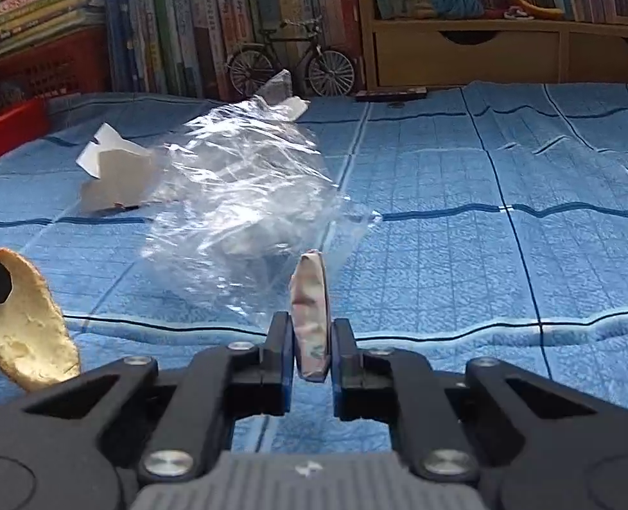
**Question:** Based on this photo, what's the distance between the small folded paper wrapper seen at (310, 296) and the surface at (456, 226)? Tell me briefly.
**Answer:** Looks like 17.4 centimeters.

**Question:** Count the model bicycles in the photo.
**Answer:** One

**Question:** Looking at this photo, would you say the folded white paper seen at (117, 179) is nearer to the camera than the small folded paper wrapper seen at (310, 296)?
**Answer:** No

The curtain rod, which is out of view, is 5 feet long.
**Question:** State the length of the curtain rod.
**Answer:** The curtain rod is 5 feet long.

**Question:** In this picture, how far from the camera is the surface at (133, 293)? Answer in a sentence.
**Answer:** It's about 25.1 centimeters away.

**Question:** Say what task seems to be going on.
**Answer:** Picking up litter

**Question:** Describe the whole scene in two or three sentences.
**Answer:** A dark gripper holds a small, pale crumpled piece over a blue cloth with dark and light lines. Clear crinkled plastic, a creased whitish piece and a tan curved object lie on the cloth. Behind them are a row of books, a small model bicycle and a wooden unit with drawers.

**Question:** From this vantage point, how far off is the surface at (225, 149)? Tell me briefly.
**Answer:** Maybe 24.5 centimeters.

